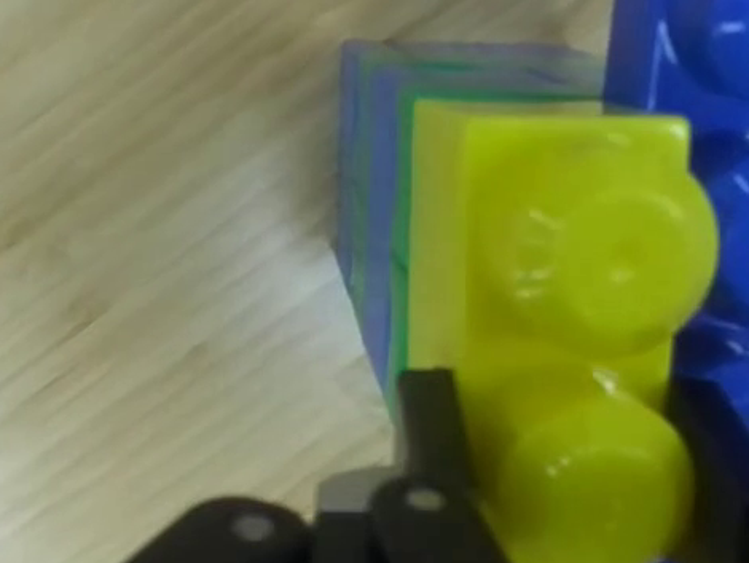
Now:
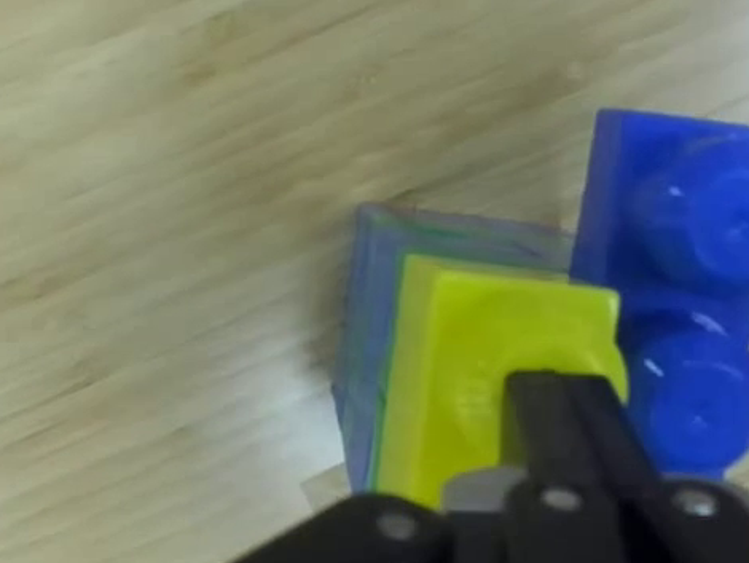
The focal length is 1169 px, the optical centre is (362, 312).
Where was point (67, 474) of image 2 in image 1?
[91, 419]
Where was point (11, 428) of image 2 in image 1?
[21, 385]
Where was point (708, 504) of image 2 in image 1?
on the gripper
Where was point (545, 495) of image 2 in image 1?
on the gripper
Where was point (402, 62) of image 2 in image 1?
out of view
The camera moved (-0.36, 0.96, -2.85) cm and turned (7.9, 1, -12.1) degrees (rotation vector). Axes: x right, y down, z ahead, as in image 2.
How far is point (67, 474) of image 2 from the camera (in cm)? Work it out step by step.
Same point in image 1: (91, 419)
Lens distortion: small
With the camera's turn undone = (91, 419) rotated by (-7.9, -1, 12.1) degrees = (30, 521)
Parallax in y = 521 - 474 = 47 px
Pixels from centre = 521 - 312 = 209 px
Depth = (focal length · move down - pixels from centre · move ahead) / parallax = (1169 · 0.96 - 209 · (-2.85)) / 47 = (1122.24 - (-595.65)) / 47 = 1717.89 / 47 = 36.6 cm
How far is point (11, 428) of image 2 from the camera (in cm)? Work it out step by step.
Same point in image 1: (21, 385)
Lens distortion: small
With the camera's turn undone = (21, 385) rotated by (-7.9, -1, 12.1) degrees = (-31, 471)
Parallax in y = 471 - 428 = 43 px
Pixels from centre = 471 - 312 = 159 px
Depth = (focal length · move down - pixels from centre · move ahead) / parallax = (1169 · 0.96 - 159 · (-2.85)) / 43 = (1122.24 - (-453.15)) / 43 = 1575.39 / 43 = 36.6 cm
